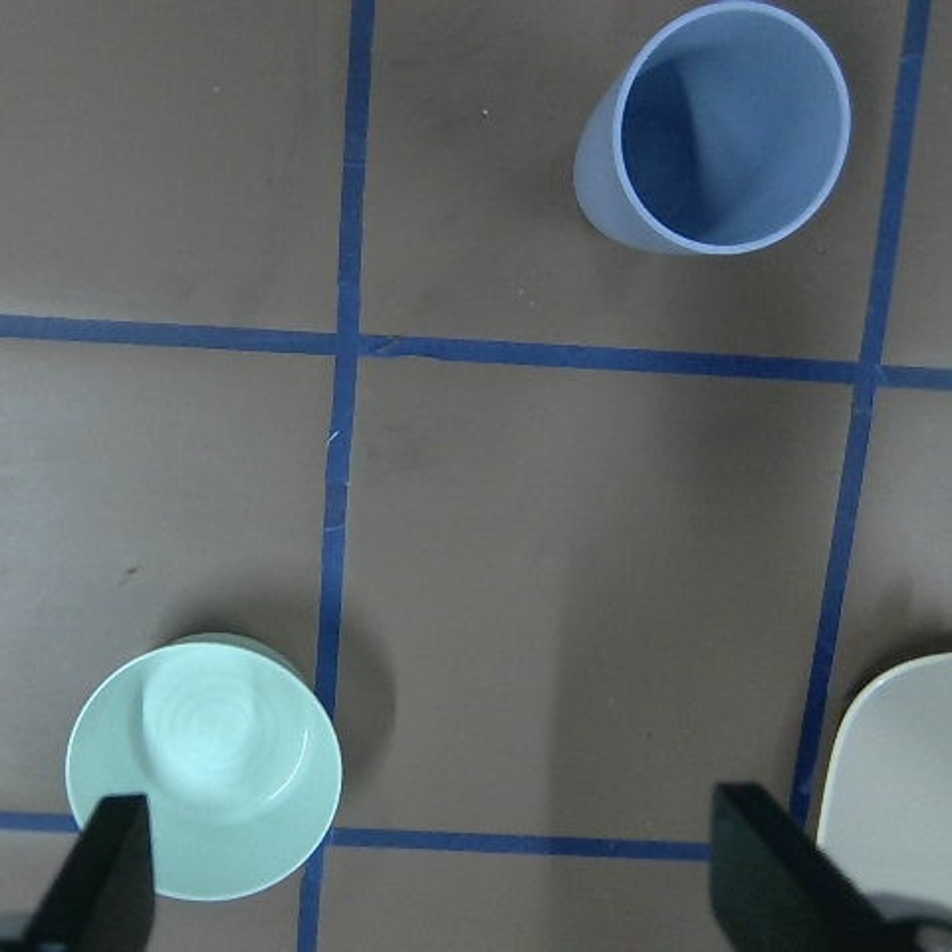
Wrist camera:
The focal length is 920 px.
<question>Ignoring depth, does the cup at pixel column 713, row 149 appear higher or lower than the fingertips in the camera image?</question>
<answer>higher</answer>
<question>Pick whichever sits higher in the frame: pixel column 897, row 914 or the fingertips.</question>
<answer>the fingertips</answer>
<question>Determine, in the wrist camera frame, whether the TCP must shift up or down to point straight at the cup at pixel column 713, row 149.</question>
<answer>up</answer>
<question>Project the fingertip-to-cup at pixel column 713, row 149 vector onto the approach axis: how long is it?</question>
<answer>251 mm</answer>
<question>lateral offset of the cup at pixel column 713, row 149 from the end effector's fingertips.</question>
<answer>right 138 mm</answer>
